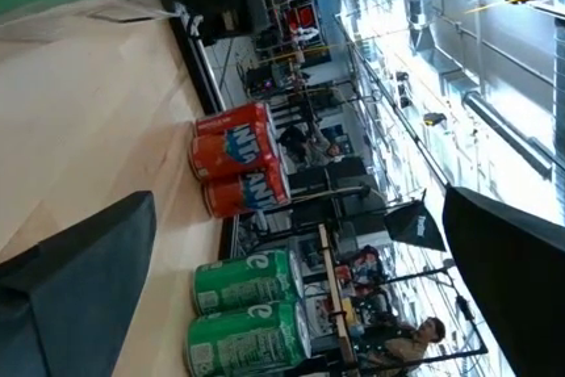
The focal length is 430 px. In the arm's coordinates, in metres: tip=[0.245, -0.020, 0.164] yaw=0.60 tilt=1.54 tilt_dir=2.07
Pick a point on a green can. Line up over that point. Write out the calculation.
Green can: pixel (258, 279)
Spot straight below the gripper: left of the picture
Gap right in the picture ~ 0.286 m
Gap up in the picture ~ 0.287 m
Picture right, in the arm's axes = (cos(yaw), sin(yaw)) = (cos(0.60), sin(0.60)) = (0.825, 0.565)
Picture up, in the arm's axes = (-sin(yaw), cos(yaw)) = (-0.565, 0.825)
Move = gap right * picture right + gap up * picture up = 0.286 * (0.825, 0.565) + 0.287 * (-0.565, 0.825) = (0.074, 0.398) m
Target = tip + move = (0.245, -0.020) + (0.074, 0.398) = (0.319, 0.378) m
Distance to move = sqrt(0.074**2 + 0.398**2) = 0.405 m
Already lined up (within 0.02 m)? 0.405 >= 0.02, so no
